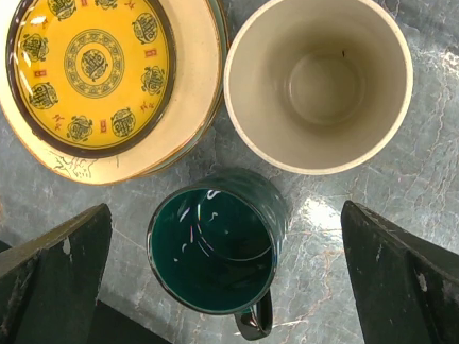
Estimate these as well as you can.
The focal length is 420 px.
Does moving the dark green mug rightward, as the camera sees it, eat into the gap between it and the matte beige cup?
Yes

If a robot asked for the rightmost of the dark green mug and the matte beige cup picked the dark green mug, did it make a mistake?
Yes

